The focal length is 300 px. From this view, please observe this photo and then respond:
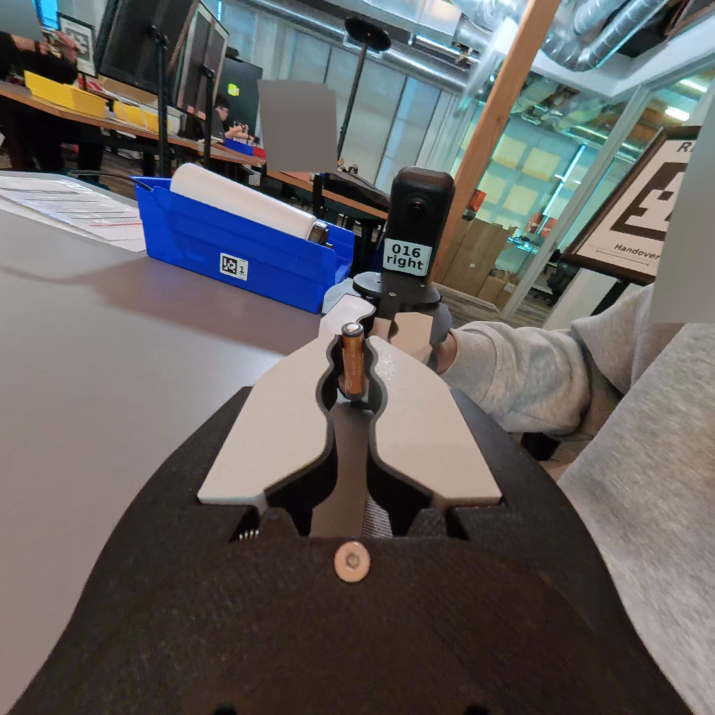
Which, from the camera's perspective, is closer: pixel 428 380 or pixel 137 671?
pixel 137 671

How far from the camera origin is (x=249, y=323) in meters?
0.38

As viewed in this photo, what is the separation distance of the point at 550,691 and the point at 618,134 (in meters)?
4.34

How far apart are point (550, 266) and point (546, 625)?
550.1 centimetres

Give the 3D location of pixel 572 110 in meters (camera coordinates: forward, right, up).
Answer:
(4.037, 2.894, 3.320)

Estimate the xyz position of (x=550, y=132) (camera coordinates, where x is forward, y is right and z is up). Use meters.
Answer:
(4.876, 3.138, 3.665)

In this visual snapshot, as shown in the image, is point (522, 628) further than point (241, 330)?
No

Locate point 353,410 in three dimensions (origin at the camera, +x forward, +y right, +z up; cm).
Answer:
(30.0, -0.4, -5.3)

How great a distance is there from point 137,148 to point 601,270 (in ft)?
9.27

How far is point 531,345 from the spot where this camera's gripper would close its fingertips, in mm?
263

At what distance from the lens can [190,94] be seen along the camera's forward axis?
110.4cm

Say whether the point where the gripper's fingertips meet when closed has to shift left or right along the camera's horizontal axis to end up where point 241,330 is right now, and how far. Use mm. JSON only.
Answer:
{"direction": "left", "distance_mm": 136}

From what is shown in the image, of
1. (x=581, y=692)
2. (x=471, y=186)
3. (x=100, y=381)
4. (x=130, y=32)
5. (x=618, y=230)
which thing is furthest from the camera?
(x=471, y=186)

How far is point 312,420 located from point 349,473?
6.70 inches

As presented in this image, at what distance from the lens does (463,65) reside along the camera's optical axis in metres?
4.61

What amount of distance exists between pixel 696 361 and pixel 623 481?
0.09 metres

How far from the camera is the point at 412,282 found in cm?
25.9

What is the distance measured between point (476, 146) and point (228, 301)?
8.978ft

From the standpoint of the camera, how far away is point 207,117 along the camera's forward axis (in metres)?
1.18

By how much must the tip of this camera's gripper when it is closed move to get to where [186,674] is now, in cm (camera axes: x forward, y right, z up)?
(-10.5, -2.1, -5.1)

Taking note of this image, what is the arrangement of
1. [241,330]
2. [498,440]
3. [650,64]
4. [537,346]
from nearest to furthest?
[498,440], [537,346], [241,330], [650,64]

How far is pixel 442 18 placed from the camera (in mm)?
3756

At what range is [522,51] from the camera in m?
2.07

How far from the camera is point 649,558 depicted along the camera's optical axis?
173 mm

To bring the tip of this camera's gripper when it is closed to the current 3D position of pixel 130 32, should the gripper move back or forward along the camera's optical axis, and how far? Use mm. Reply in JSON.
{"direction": "forward", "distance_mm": 643}

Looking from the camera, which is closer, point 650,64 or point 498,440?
point 498,440

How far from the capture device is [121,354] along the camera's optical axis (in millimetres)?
264
